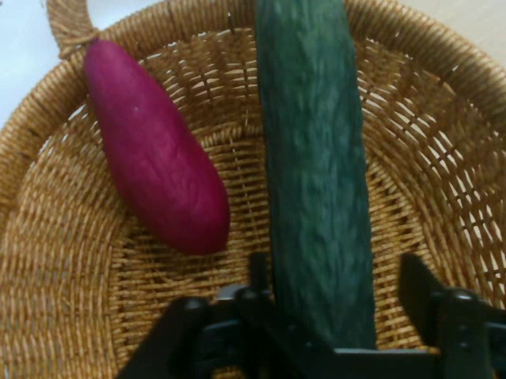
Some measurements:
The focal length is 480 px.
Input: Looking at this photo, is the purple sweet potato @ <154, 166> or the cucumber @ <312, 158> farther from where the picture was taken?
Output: That's the purple sweet potato.
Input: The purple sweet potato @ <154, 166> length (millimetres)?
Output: It's about 113 mm long.
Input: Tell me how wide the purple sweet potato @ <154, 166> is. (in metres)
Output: My estimate is 0.043 m.
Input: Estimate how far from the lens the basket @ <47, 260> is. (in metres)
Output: That's 0.256 m.
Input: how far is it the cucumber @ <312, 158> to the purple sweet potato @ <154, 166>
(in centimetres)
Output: They're about 8.5 cm apart.
